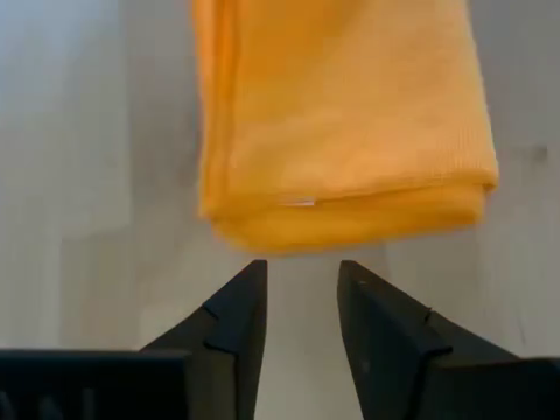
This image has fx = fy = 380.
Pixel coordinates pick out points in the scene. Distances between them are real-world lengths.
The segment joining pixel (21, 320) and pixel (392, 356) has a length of 0.227 m.
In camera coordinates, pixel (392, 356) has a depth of 0.068 m.
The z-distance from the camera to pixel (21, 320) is 0.213 m.
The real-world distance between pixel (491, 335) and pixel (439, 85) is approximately 0.130 m.
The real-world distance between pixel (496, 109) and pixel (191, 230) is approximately 0.183 m.
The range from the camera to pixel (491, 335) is 0.190 m.
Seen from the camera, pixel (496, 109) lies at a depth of 0.212 m.
